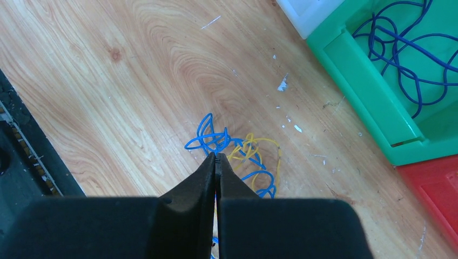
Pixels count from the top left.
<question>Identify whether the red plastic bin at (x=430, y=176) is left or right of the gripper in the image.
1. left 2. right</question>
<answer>2.</answer>
